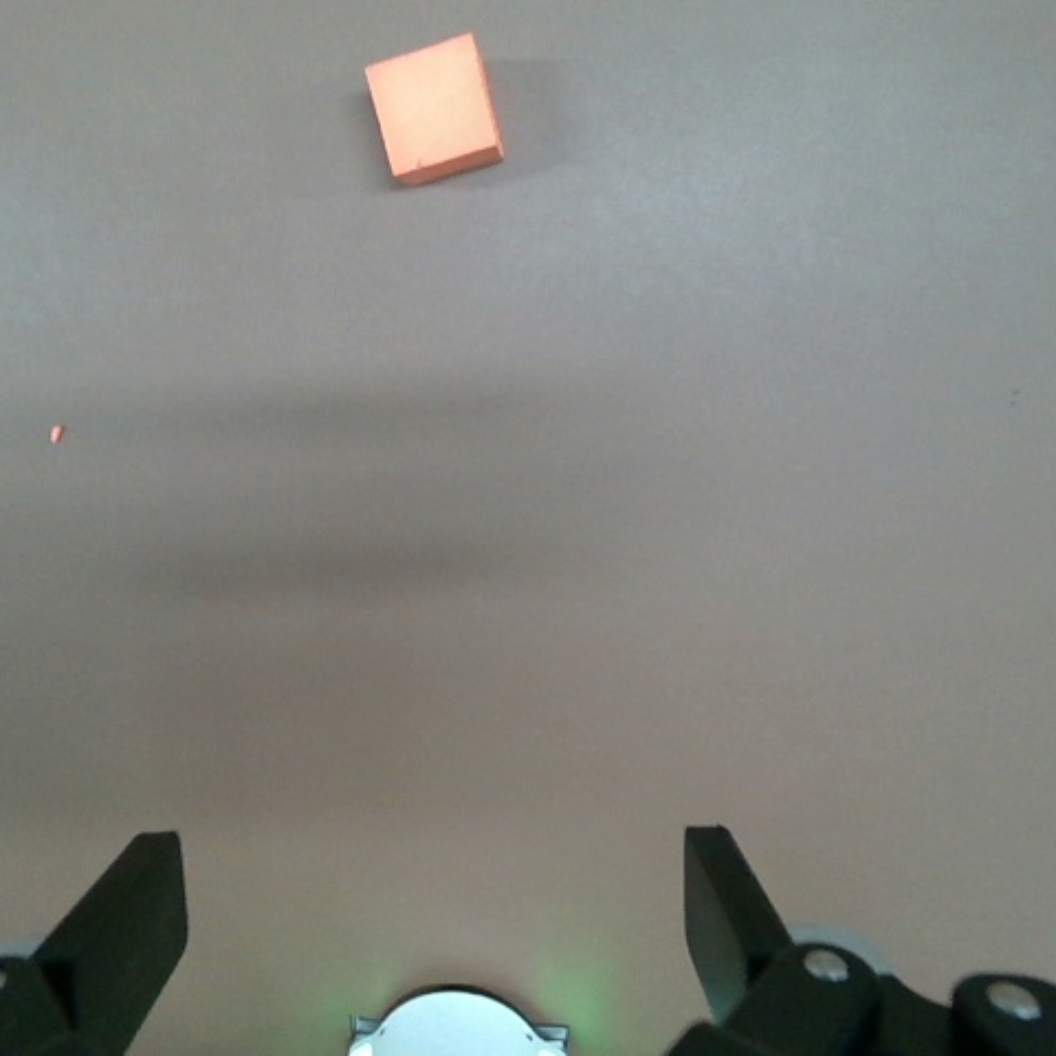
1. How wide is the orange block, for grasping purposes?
6.4 centimeters
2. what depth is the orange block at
48.1 centimeters
